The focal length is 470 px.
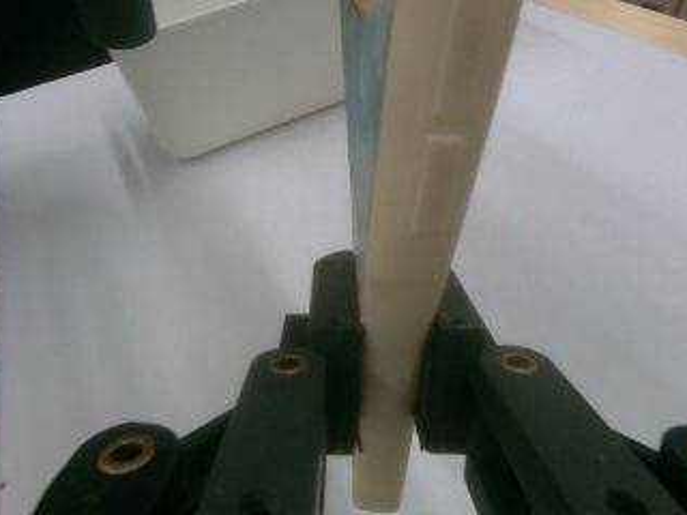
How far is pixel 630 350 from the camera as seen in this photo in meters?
0.207

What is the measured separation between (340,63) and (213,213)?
0.472 ft

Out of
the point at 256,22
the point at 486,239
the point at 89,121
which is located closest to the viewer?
the point at 486,239

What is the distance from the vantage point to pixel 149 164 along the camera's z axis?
1.135ft

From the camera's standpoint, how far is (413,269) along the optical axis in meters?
0.071

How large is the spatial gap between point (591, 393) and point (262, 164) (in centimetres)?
24.1

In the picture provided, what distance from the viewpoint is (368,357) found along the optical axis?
0.266ft

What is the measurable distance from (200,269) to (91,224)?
98 millimetres

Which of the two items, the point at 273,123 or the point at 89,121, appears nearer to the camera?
the point at 273,123

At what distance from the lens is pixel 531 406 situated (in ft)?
0.201

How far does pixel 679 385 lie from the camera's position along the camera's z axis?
194 mm

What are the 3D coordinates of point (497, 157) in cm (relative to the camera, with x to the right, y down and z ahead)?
(9.9, -6.5, 30.3)

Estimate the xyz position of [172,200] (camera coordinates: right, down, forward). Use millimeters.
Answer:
(-116, -39, 314)

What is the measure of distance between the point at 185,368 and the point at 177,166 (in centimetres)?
17.1

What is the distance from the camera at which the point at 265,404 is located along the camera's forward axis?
62mm

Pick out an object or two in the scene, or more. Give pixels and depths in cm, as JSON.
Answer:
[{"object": "case", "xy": [419, 215], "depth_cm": 6.6}, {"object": "bin", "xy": [237, 74], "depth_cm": 30.9}]

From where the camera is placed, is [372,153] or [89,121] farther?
[89,121]

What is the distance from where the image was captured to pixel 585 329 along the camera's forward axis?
216 mm
